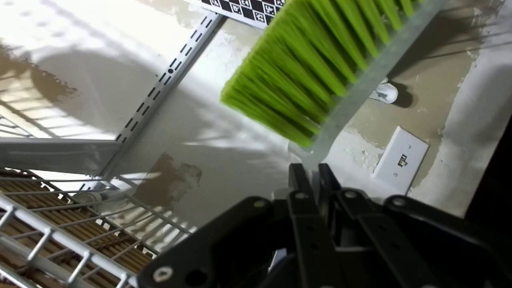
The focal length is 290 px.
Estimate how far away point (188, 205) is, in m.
0.503
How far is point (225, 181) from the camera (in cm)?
51.4
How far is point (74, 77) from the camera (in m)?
0.512
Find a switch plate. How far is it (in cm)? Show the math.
Pixel: (397, 168)
Edge pixels: (387, 187), (414, 135)
Size in pixels = sqrt((414 - 387)^2 + (187 - 135)^2) = 59 px
Physical size ≈ 11.1 cm
Distance from the camera = focal length * physical size / size in pixels = 290 * 11.1 / 59 = 54.6 cm
